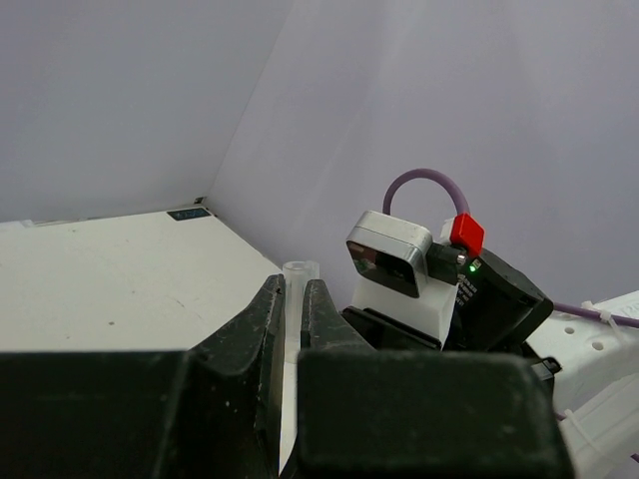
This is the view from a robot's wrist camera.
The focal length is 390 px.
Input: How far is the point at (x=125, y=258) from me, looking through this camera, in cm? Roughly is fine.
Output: about 63cm
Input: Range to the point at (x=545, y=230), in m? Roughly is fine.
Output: about 0.66m
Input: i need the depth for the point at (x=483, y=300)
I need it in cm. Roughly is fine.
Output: about 26cm
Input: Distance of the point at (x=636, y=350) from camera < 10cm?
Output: no
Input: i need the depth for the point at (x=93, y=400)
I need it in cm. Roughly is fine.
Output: about 3cm
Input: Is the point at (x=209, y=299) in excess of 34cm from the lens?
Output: yes
